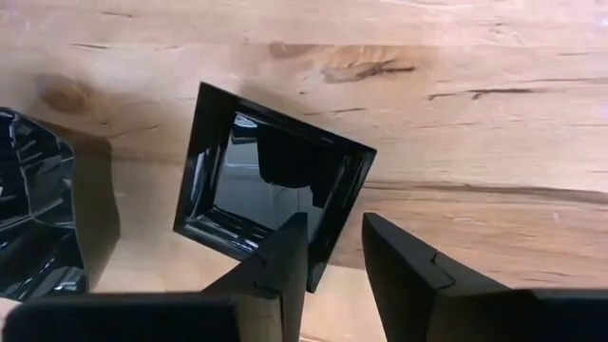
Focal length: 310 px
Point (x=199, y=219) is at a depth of 119mm.
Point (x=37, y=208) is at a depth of 137mm.
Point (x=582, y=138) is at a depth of 93mm.
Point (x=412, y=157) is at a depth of 107mm.
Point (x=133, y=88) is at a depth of 124mm.
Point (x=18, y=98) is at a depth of 140mm.
